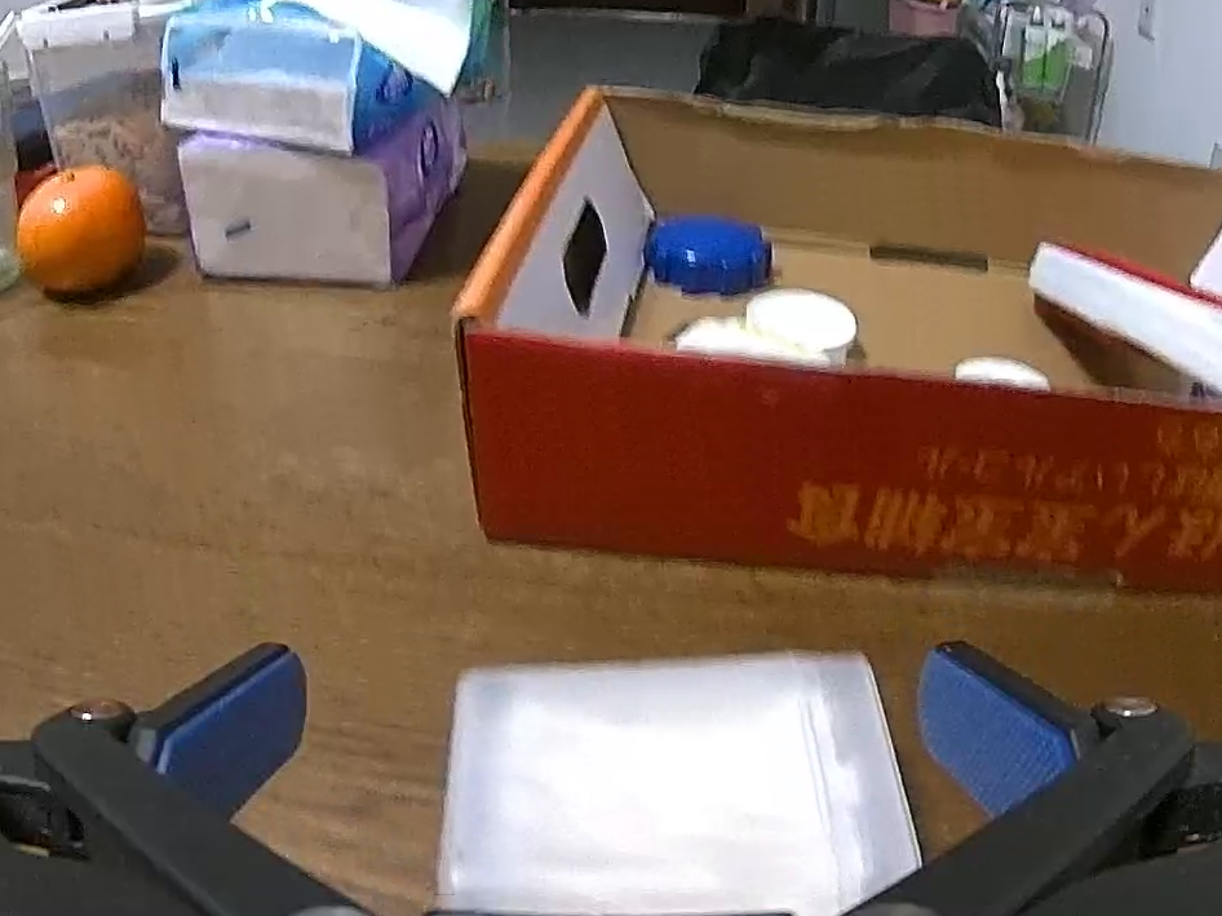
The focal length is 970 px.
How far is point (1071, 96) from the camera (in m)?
1.740
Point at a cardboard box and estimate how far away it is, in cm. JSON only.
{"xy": [602, 441], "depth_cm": 24.3}
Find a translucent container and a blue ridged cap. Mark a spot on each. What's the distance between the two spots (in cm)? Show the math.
Translucent container: at (92, 56), depth ≈ 39.4 cm
Blue ridged cap: at (695, 253), depth ≈ 39.3 cm
Gap in the image plane ≈ 30.4 cm
Depth gap = 39.4 - 39.3 = 0.1 cm
Total distance = √(gap in the image plane² + depth gap²) = √(30.4² + 0.1²) = 30.4 cm
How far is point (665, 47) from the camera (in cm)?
379.2
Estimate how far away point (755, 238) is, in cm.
40.4
